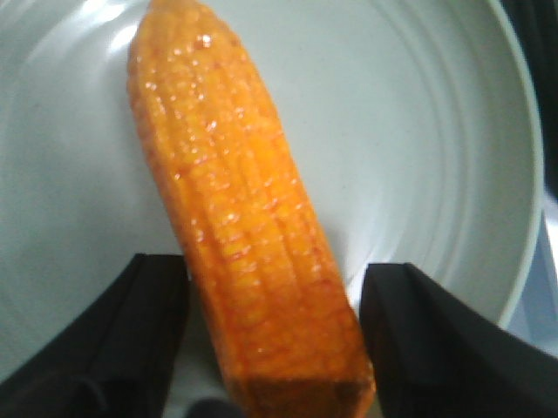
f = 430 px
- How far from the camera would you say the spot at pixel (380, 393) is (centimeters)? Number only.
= 9.6
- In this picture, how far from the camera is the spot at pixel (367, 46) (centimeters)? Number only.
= 15.5
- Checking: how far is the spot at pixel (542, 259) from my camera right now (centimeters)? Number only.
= 15.6
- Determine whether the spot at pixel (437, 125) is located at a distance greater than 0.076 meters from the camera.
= yes
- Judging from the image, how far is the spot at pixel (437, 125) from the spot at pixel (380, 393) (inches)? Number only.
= 3.8
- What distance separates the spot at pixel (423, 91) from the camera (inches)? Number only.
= 6.1
